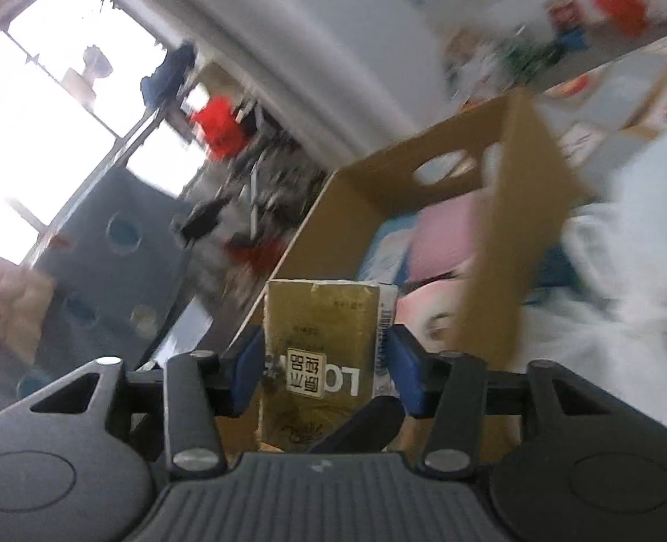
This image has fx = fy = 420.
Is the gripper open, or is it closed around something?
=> Closed around a gold-coloured package
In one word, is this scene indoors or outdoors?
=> Indoors
Who's closer to the camera, the box @ x=516, y=241 or the spot at x=646, y=290?
=> The spot at x=646, y=290.
Distance of the box @ x=516, y=241 relative to the spot at x=71, y=200 (m)? Round it.
=> 2.6 m.
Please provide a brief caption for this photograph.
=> Gripper at work in a cluttered room
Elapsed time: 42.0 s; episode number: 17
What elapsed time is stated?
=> The stated elapsed time is 42.0 s.
What is the range offset of the spot at x=95, y=280 behind the spot at x=269, y=47 (m)? Round it.
=> 0.6 m.
